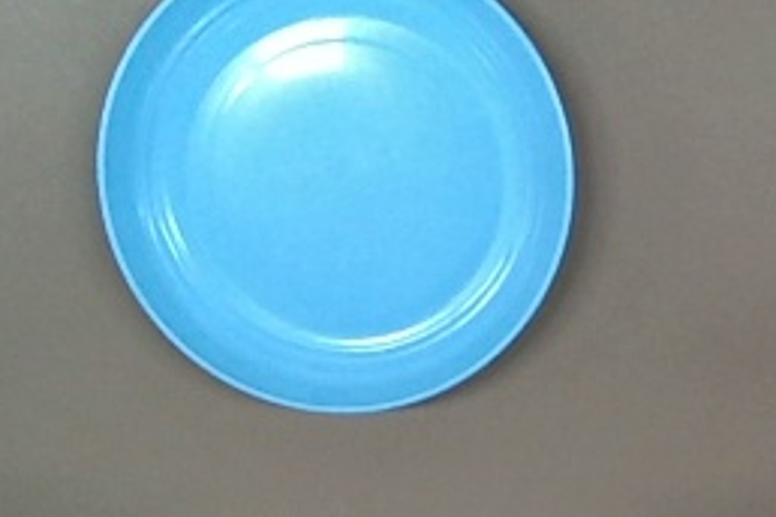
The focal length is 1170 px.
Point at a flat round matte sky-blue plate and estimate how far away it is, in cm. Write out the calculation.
Position in the image: (341, 172)
Opposite edges: (97, 174), (575, 174)
Size in the image = 575 - 97 = 478 px
Actual size ≈ 20.1 cm
Distance from the camera = focal length · actual size / size in the image = 1170 · 20.1 / 478 = 49.2 cm
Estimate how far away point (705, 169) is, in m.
0.504
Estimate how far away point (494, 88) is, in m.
0.489
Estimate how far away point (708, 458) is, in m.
0.534
